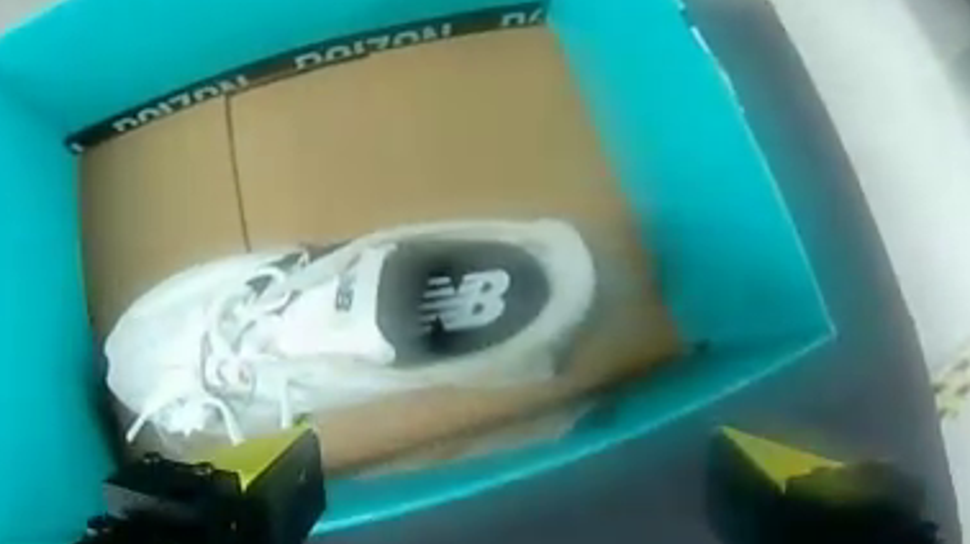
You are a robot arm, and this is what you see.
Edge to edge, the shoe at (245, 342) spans 7 centimetres.
